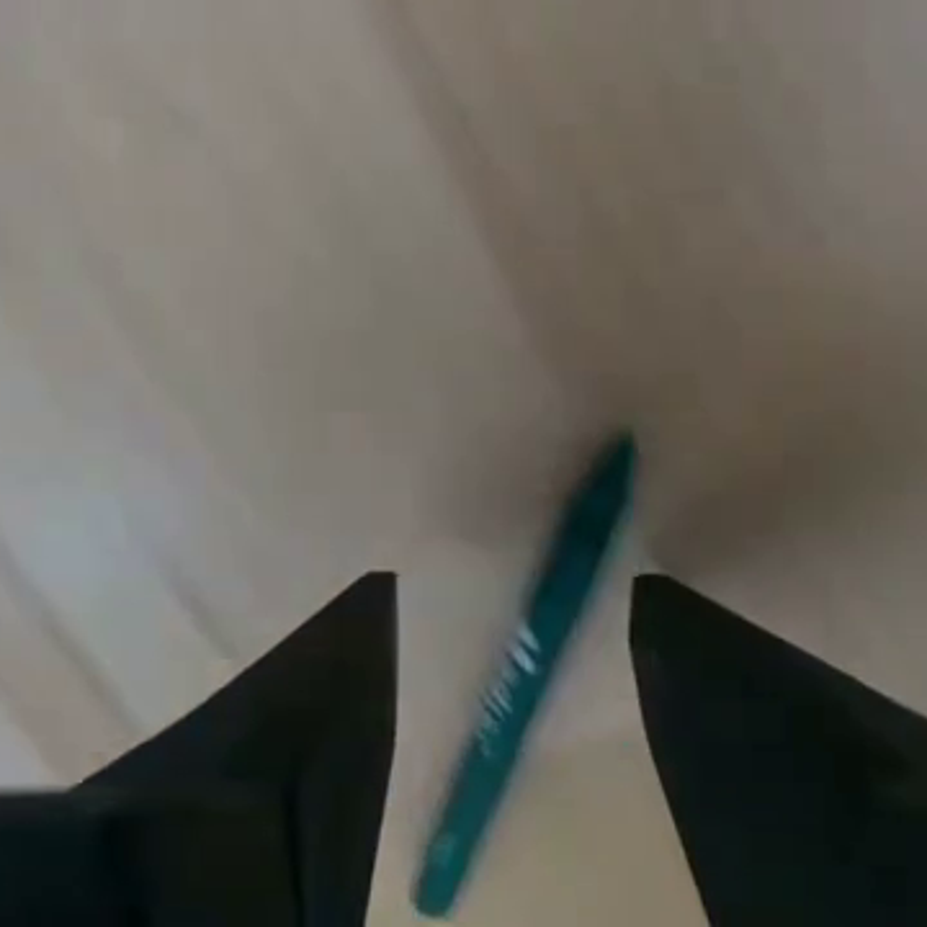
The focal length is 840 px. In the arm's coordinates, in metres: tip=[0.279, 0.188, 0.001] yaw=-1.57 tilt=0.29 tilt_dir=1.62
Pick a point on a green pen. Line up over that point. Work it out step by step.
Green pen: pixel (529, 675)
Going straight down, the gripper lands at: (542, 573)
Error right in the picture ≈ -0.001 m
Error up in the picture ≈ -0.017 m
Picture right, in the arm's axes = (cos(yaw), sin(yaw)) = (cos(-1.57), sin(-1.57)) = (0.001, -1.000)
Picture up, in the arm's axes = (-sin(yaw), cos(yaw)) = (1.000, 0.001)
Move = error right × picture right + error up × picture up = -0.001 × (0.001, -1.000) + (-0.017) × (1.000, 0.001) = (-0.017, 0.001) m
New position = tip + move = (0.279, 0.188) + (-0.017, 0.001) = (0.262, 0.189) m
Distance to move = √((-0.017)² + 0.001²) = 0.017 m
Lined up before moving (within 0.02 m)? 0.017 < 0.02, so yes
